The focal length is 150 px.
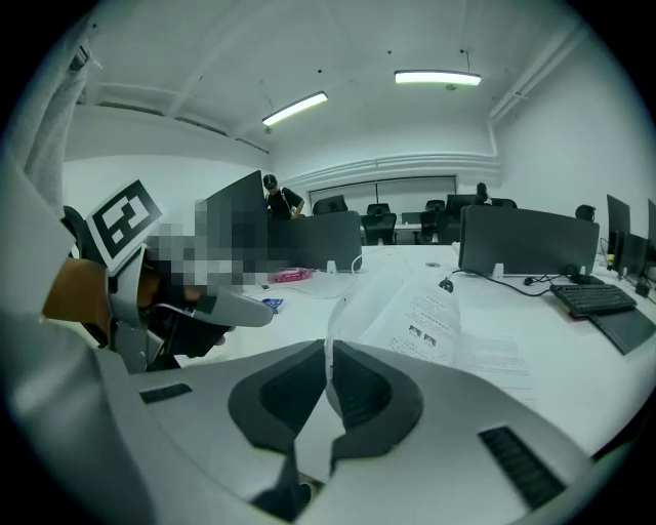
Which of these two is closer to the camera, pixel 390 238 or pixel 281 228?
pixel 281 228

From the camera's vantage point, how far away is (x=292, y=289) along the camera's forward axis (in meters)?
0.542

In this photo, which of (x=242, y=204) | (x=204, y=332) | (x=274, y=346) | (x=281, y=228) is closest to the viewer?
(x=204, y=332)

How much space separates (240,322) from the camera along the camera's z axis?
12.9 cm

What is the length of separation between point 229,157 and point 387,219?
3.565 m

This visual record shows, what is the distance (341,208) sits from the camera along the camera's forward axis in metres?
1.311

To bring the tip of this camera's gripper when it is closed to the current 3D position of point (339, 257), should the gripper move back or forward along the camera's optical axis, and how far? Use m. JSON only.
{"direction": "forward", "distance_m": 0.527}

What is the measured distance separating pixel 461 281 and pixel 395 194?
3399mm

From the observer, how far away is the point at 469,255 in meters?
0.430

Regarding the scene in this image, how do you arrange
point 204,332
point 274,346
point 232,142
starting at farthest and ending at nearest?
point 232,142 → point 274,346 → point 204,332

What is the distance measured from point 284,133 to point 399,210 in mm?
3386

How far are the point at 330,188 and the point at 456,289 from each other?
3943 millimetres

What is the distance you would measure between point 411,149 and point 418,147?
0.477 feet

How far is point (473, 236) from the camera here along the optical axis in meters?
0.408

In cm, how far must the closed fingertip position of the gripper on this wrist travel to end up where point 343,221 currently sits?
52.1

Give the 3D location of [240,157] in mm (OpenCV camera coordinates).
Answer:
(-2125, -2498, 2926)

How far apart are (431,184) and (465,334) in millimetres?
3751

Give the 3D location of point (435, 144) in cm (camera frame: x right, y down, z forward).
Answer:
(194.4, -222.6, 213.3)

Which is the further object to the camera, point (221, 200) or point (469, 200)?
point (469, 200)

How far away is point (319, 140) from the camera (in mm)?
2940

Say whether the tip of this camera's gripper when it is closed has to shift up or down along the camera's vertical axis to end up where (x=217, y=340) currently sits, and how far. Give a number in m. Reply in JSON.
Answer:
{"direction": "down", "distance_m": 0.027}

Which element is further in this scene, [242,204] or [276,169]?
[276,169]

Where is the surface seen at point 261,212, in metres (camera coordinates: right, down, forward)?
(-0.272, -0.201, 0.568)

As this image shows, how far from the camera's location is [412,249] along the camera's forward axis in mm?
936

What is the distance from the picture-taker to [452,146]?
6.592 ft

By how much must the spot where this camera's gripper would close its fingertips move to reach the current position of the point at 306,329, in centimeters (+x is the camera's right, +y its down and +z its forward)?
(-4.5, 9.4, 21.9)

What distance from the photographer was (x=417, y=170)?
2662 mm
